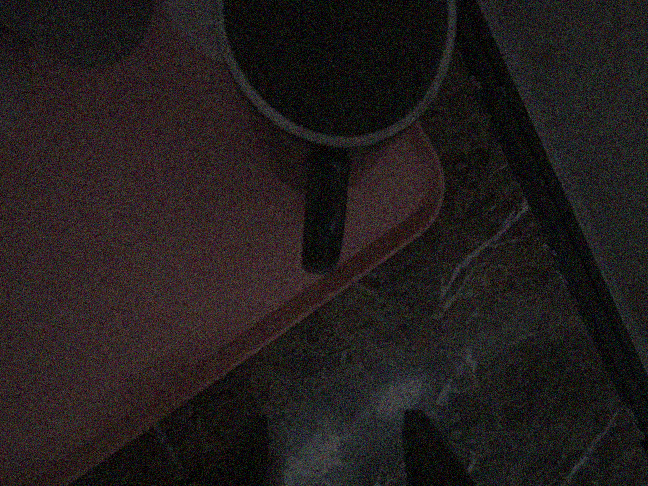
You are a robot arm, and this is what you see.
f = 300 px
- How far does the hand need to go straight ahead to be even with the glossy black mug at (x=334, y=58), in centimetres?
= 5.1
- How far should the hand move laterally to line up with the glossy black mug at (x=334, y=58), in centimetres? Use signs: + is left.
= -0.1
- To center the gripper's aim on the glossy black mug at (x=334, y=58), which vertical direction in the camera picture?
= up
